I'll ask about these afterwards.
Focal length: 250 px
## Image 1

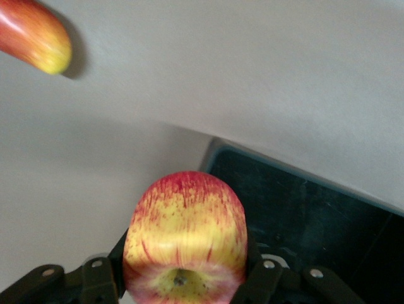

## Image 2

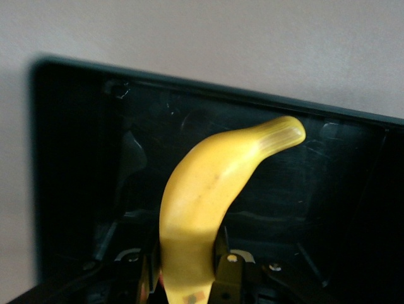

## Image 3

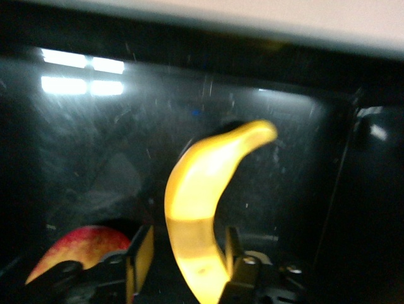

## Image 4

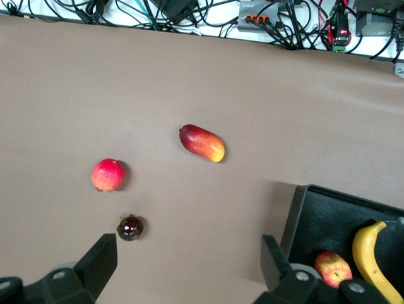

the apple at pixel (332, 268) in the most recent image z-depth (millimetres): 516
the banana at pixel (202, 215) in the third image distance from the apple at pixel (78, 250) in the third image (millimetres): 87
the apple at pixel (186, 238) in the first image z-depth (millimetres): 106
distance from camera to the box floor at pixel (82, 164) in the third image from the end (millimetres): 226
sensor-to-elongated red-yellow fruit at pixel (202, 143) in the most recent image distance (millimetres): 569
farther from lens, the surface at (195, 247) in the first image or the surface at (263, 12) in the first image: surface at (263, 12) in the first image
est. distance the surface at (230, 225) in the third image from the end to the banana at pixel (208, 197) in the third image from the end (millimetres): 172
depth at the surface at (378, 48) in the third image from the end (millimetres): 238
